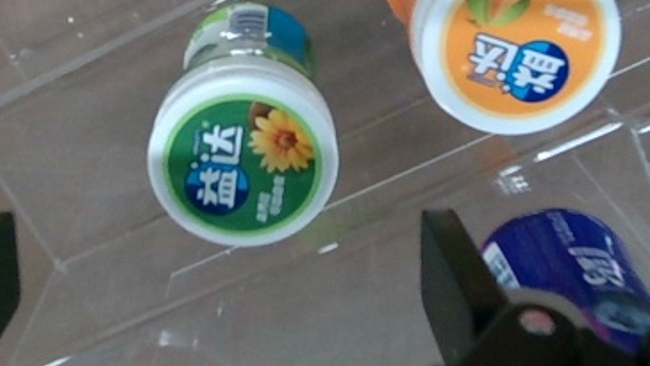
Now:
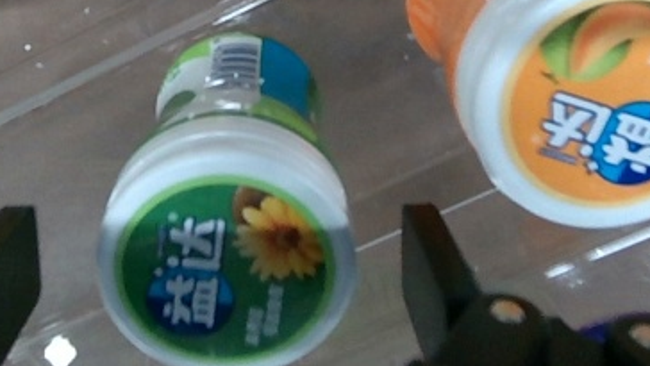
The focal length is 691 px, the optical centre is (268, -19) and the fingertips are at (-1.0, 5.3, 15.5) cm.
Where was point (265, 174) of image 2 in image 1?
[271, 93]
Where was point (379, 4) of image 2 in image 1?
out of view
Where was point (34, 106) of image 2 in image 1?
[84, 62]
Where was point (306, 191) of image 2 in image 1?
[301, 106]
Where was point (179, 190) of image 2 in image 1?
[208, 105]
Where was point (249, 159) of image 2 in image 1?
[259, 83]
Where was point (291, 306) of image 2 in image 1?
[290, 191]
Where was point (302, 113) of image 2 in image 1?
[300, 61]
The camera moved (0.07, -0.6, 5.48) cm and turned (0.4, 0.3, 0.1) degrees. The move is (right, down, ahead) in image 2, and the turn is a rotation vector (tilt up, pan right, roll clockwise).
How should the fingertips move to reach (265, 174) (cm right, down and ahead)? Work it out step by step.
Same point in image 1: (271, 93)
Lens distortion: small
With the camera's turn undone = (271, 93) rotated by (-0.4, -0.3, -0.1) degrees = (268, 98)
Shift in y = 98 - 174 = -76 px
Pixels from centre = 98 - (-19) = 117 px
Depth = (focal length × move down - pixels from centre × move ahead) / shift = (691 × (-0.6) - 117 × 5.48) / (-76) = (-414.6 - 641.16) / (-76) = -1055.76 / (-76) = 13.9 cm
Right of the camera = (x - centre x) × depth / focal length = (265 - 268) × 13.9 / 691 = -0.1 cm
Down from the camera = (y - centre y) × depth / focal length = (174 - (-19)) × 13.9 / 691 = 3.9 cm
Offset = (right, down, depth) - fingertips = (-0.1, 3.9, 13.9) - (-1.0, 5.3, 15.5) = (0.9, -1.4, -1.6) cm
Between the fingers? maybe
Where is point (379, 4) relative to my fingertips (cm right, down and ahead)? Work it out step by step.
Same point in image 1: out of view, so can't triangulate
Depth by eye ≈ 29.3 cm
Right of the camera = (x - centre x) × depth / focal length = (379 - 268) × 29.3 / 691 = 4.7 cm
Down from the camera = (y - centre y) × depth / focal length = (4 - (-19)) × 29.3 / 691 = 1.0 cm
Offset = (right, down, depth) - fingertips = (4.7, 1.0, 29.3) - (-1.0, 5.3, 15.5) = (5.7, -4.3, 13.8) cm
Between the fingers? no
